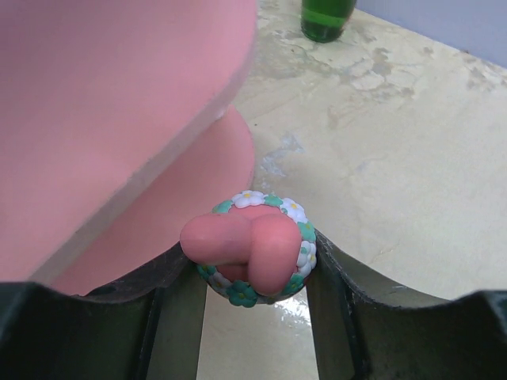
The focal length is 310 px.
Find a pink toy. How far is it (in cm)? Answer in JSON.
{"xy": [252, 248], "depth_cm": 9.5}
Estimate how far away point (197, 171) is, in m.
0.311
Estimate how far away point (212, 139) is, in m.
0.325
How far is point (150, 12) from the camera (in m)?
0.163
